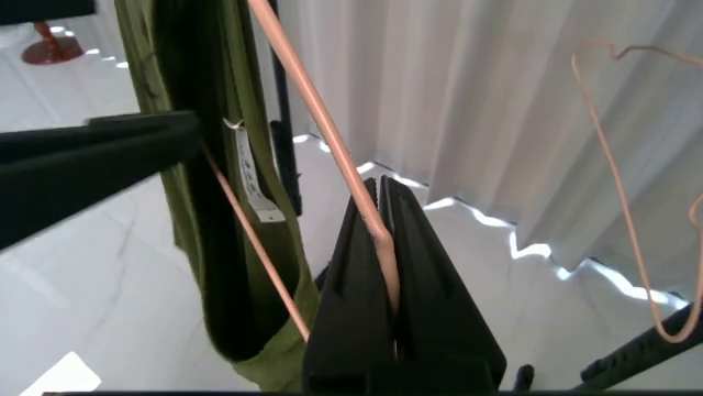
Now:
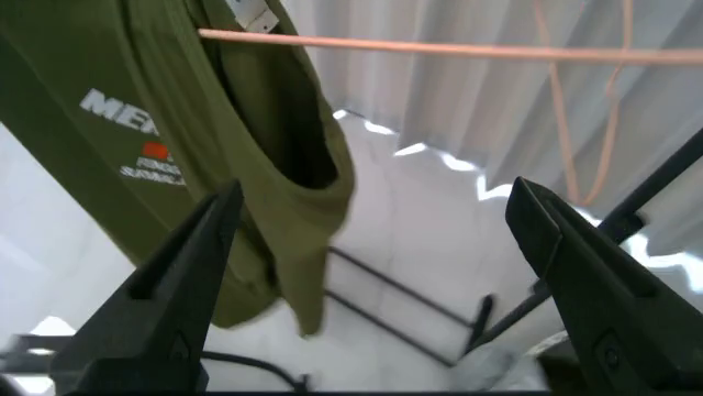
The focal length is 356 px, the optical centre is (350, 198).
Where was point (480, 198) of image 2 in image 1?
[513, 256]
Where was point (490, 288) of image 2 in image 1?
[526, 359]
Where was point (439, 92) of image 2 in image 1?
[470, 150]
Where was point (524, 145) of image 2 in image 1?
[559, 206]
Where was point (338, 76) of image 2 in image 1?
[368, 131]
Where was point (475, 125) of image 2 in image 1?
[506, 183]
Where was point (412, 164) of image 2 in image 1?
[442, 218]
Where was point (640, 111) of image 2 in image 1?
[685, 178]
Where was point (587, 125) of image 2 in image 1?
[627, 190]
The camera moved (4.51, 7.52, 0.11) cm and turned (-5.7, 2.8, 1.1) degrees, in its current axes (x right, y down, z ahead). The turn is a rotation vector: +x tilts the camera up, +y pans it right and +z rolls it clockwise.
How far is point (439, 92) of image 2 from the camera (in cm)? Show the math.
Match in image 1: (470, 150)
Lens distortion: small
Corrected for the turn = (470, 150) rotated by (5.7, -2.8, -1.1) degrees = (452, 112)
Disparity in y = 112 - 92 = 20 px
Pixels from centre = 112 - 198 = -86 px
Depth = (focal length × move down - pixels from centre × move ahead) / disparity = (356 × 7.52 - (-86) × 0.11) / 20 = (2677.12 - (-9.46)) / 20 = 2686.58 / 20 = 134.3 cm
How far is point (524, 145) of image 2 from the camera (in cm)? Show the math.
Match in image 1: (559, 206)
Lens distortion: small
Corrected for the turn = (559, 206) rotated by (5.7, -2.8, -1.1) degrees = (537, 167)
Disparity in y = 167 - 145 = 22 px
Pixels from centre = 167 - 198 = -31 px
Depth = (focal length × move down - pixels from centre × move ahead) / disparity = (356 × 7.52 - (-31) × 0.11) / 22 = (2677.12 - (-3.41)) / 22 = 2680.53 / 22 = 121.8 cm
